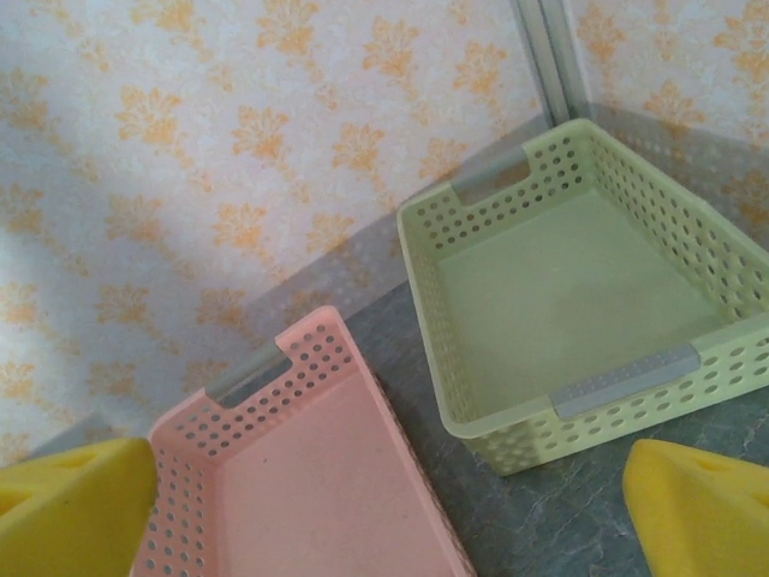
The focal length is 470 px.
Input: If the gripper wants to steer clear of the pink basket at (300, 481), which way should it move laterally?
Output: right
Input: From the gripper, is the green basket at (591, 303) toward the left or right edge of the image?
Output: right
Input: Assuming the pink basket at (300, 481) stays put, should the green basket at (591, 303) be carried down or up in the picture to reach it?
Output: down
